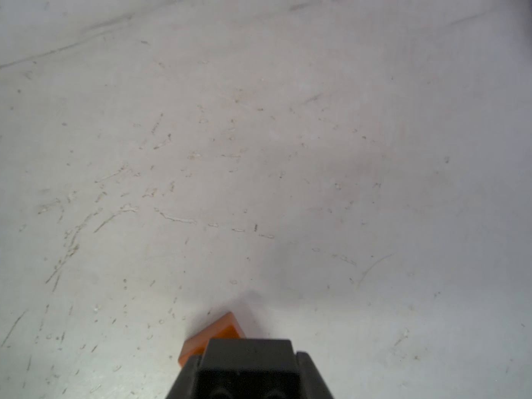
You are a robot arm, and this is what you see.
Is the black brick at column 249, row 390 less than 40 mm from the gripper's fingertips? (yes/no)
Yes.
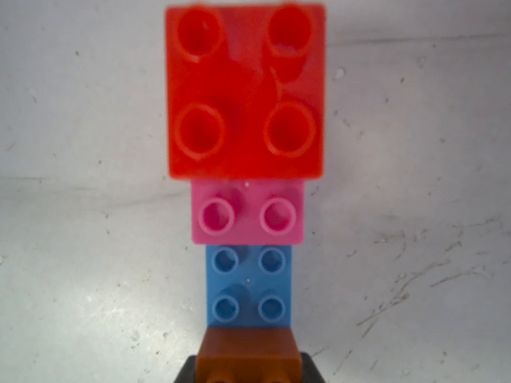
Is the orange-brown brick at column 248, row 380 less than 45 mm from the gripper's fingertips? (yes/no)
Yes.
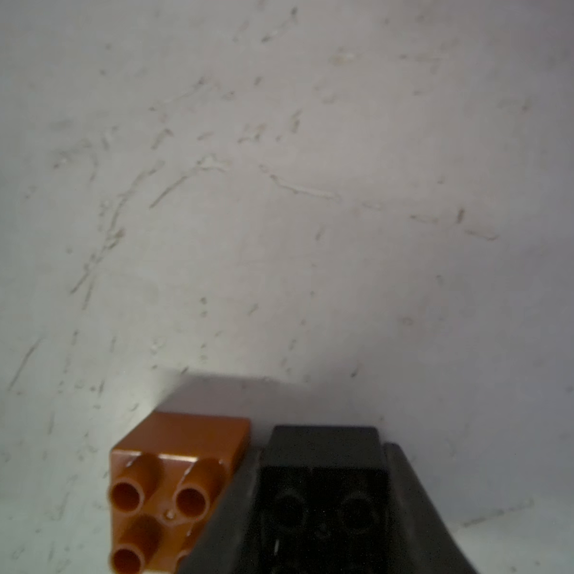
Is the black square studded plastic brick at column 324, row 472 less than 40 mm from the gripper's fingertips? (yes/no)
Yes.
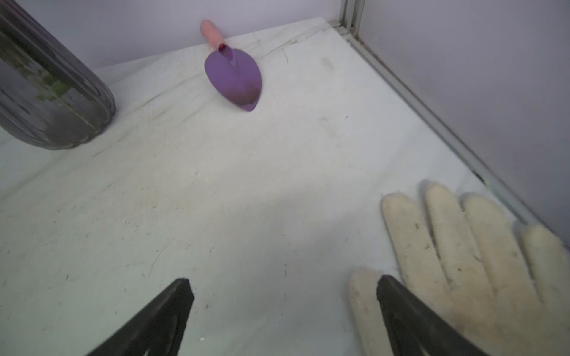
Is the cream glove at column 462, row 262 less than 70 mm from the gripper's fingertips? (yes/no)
No.
